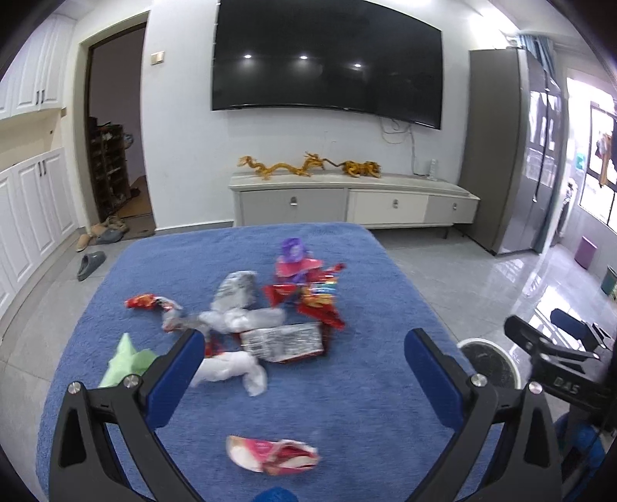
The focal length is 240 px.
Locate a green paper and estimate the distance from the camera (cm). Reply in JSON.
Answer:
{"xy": [125, 359], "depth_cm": 19.1}

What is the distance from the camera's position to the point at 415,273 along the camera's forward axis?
1247 millimetres

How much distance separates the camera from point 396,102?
1.224m

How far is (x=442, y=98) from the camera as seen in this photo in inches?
47.92

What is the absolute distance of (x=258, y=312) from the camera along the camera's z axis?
26.6cm

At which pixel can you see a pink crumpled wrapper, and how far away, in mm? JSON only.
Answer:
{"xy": [272, 455], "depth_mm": 139}

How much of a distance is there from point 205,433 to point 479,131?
7.453 ft

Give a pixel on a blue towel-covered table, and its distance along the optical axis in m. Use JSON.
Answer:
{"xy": [366, 386], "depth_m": 0.227}

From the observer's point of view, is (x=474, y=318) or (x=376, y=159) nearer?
(x=474, y=318)

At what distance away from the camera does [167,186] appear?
1290 mm

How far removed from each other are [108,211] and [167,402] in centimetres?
296.2

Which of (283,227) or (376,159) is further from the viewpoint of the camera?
(376,159)

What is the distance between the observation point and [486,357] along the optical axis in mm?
495

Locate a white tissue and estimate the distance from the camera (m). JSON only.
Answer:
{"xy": [228, 366], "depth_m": 0.218}

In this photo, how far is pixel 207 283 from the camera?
36.8 centimetres

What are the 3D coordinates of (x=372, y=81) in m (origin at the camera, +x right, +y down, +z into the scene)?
(0.424, -1.120, 1.129)

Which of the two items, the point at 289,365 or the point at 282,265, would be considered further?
the point at 282,265

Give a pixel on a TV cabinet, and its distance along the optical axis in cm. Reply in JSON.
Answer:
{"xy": [347, 201], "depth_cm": 131.1}

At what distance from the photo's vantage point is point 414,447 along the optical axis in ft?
0.520

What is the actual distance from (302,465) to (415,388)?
150mm

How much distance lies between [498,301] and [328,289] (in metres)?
1.351

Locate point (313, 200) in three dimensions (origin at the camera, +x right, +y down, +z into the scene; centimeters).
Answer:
(4.5, -32.3, 125.6)
